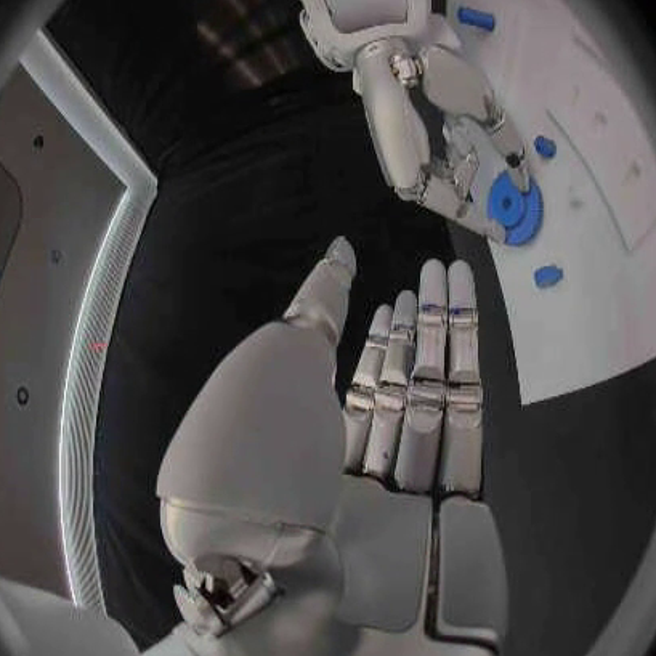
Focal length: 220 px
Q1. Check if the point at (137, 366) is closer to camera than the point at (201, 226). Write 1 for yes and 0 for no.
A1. 1

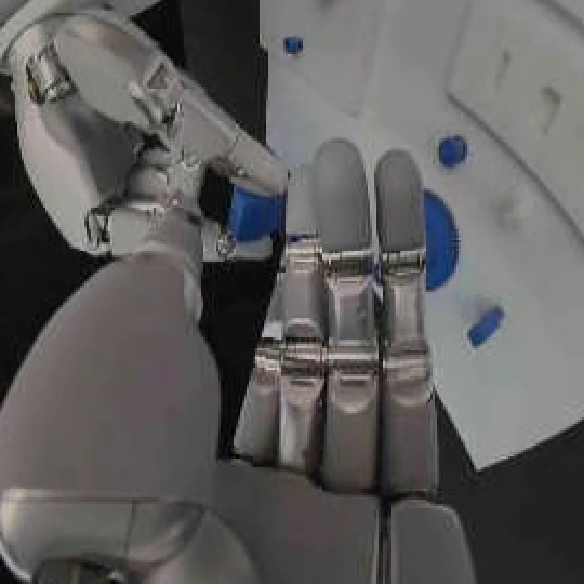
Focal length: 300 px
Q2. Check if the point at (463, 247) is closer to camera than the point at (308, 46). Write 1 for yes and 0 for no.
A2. 1

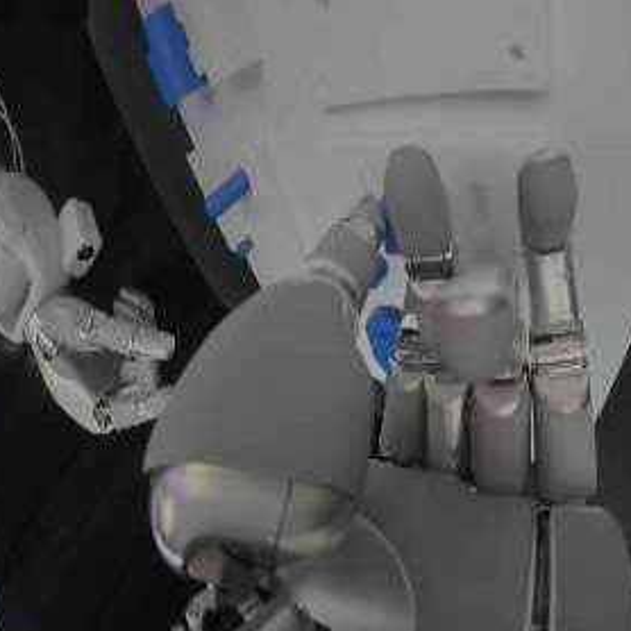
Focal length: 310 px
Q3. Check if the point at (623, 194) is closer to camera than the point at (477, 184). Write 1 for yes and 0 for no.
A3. 1

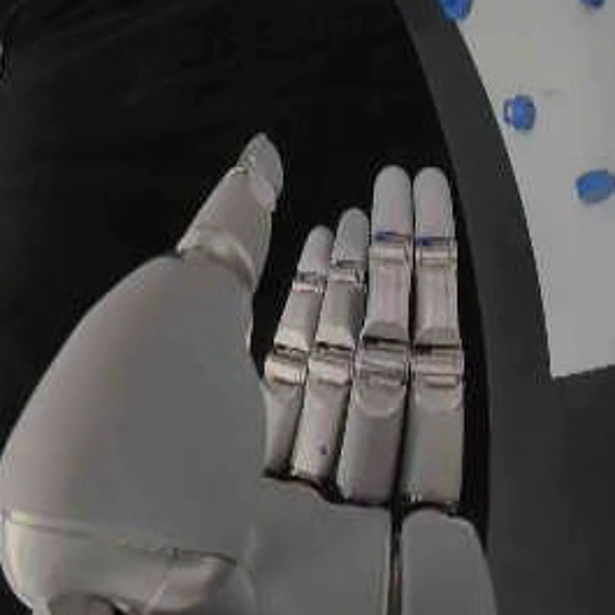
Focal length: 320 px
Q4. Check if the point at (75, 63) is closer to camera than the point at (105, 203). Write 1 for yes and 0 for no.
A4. 0

